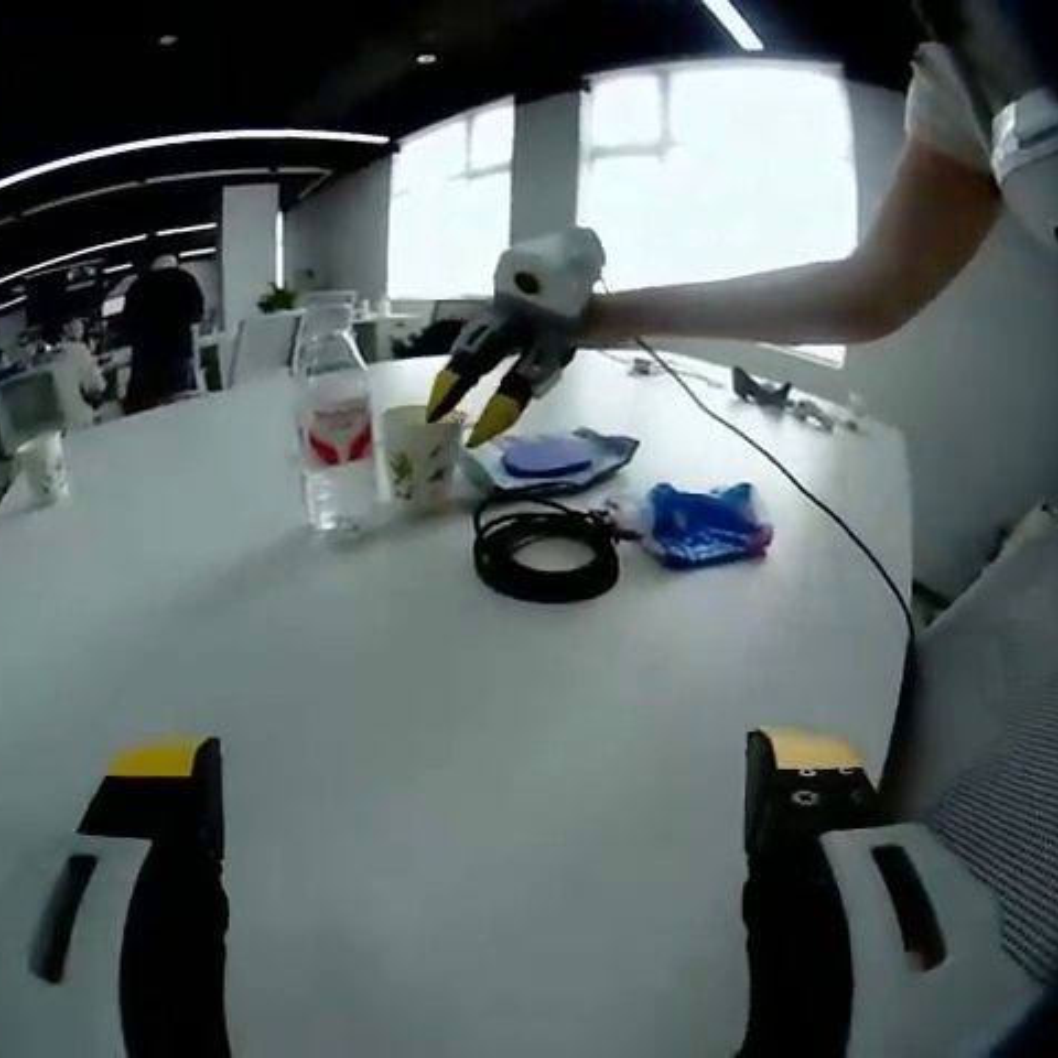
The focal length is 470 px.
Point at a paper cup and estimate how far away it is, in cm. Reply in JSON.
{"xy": [422, 450], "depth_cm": 36.3}
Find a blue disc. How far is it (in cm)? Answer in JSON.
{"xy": [541, 457], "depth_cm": 48.9}
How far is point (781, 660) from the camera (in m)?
0.24
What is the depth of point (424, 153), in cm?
325.0
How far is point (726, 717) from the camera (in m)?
0.21
